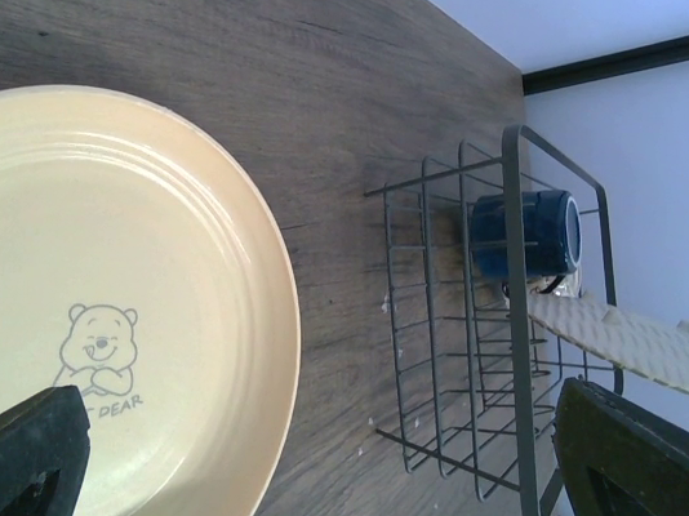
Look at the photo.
Prompt: Looking at this image, is the dish rack located at (x=450, y=315) placed to the right or the left of the plate located at (x=89, y=248)?
Response: right

Prompt: Does the plate located at (x=89, y=248) lie closer to the camera than the dish rack located at (x=450, y=315), or farther from it?
Response: closer

